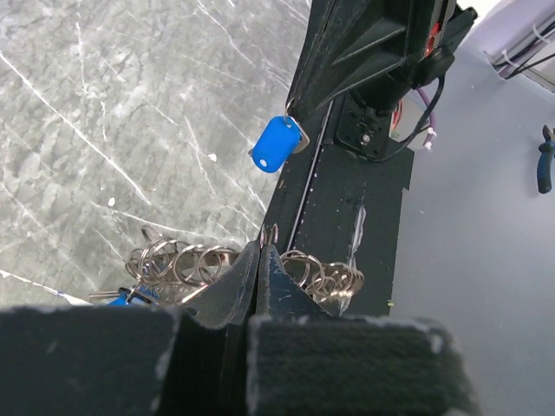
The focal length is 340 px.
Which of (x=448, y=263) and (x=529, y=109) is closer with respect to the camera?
(x=448, y=263)

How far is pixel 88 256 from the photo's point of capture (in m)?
0.275

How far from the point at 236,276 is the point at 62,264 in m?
0.229

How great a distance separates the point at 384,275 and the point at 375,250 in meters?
0.027

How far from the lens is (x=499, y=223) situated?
456mm

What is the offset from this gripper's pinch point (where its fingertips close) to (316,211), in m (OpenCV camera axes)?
(0.050, -0.016, 0.217)

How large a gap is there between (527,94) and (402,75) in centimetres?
41.6

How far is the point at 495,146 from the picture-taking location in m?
0.527

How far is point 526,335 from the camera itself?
1.294ft

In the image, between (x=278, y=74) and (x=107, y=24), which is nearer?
(x=107, y=24)

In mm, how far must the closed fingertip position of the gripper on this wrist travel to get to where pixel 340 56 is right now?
116

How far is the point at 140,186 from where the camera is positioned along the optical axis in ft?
1.027

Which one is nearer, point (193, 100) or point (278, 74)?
point (193, 100)

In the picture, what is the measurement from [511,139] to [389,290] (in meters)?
0.385

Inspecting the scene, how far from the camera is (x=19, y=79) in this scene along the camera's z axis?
1.031ft

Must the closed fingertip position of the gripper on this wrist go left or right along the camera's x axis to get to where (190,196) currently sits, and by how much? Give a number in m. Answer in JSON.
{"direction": "left", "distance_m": 0.077}

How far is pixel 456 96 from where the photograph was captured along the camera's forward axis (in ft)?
1.783

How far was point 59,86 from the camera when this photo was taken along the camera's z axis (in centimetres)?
32.5

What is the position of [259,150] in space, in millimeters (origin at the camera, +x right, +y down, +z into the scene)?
(-10, -37, 211)

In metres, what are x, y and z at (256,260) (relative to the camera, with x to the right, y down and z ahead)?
(-0.007, 0.018, 0.121)

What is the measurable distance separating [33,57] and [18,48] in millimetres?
15

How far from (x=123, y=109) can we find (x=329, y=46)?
0.798ft

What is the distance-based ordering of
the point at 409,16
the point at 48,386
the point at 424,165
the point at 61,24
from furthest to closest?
the point at 424,165 → the point at 61,24 → the point at 409,16 → the point at 48,386

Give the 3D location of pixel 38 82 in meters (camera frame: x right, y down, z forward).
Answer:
(-0.226, -0.121, 0.319)

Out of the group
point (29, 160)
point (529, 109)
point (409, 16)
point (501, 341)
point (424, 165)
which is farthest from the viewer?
point (529, 109)

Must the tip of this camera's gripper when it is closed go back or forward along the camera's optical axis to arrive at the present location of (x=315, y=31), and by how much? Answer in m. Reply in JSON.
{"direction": "forward", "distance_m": 0.031}

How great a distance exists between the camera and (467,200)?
452mm
